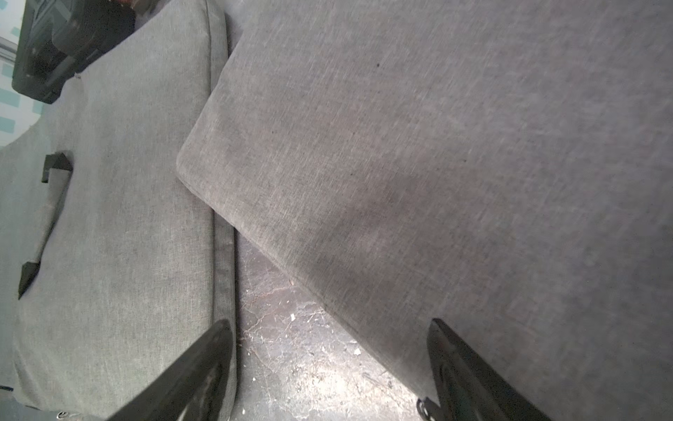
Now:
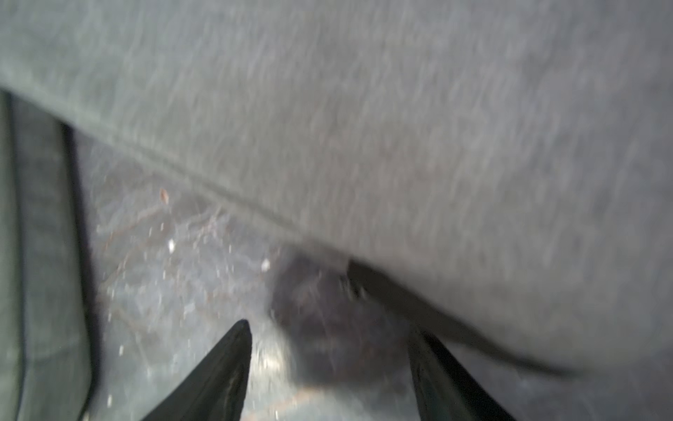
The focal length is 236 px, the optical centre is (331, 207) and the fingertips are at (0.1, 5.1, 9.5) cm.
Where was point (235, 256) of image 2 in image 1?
[336, 338]
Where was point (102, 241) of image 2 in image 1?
[249, 300]
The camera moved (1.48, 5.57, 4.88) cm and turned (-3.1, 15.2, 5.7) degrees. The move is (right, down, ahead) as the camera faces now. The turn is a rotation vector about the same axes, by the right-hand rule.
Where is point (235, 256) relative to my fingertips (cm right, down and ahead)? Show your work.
Same point in image 1: (336, 338)
Lens distortion: small, but non-square pixels can throw off triangulation
Depth by eye ≈ 11.7 cm
Right of the camera = (x - centre x) × depth / focal length = (235 - 331) × 11.7 / 236 = -4.8 cm
Down from the camera = (y - centre y) × depth / focal length = (256 - 207) × 11.7 / 236 = 2.4 cm
From the fingertips = (right, down, depth) - fingertips = (-4.8, 2.4, 11.7) - (0.1, 5.1, 9.5) = (-4.9, -2.7, 2.2) cm
Between the fingers? no
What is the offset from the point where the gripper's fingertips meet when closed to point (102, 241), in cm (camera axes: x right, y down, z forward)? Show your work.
Same point in image 1: (249, 300)
Lens distortion: small
Corrected for the turn = (249, 300) rotated by (3.1, -15.2, -5.7) degrees = (184, 309)
Disparity in x = 184 - 102 = 82 px
Pixels from centre = 184 - 331 = -147 px
Depth = (focal length × move right - pixels from centre × move ahead) / disparity = (236 × 1.48 - (-147) × 4.88) / 82 = (349.28 - (-717.36)) / 82 = 1066.64 / 82 = 13.0 cm
Right of the camera ≈ -12.7 cm
Down from the camera ≈ 1.7 cm
From the fingertips = (right, down, depth) - fingertips = (-12.7, 1.7, 13.0) - (0.1, 5.1, 9.5) = (-12.8, -3.4, 3.5) cm
Between the fingers? no
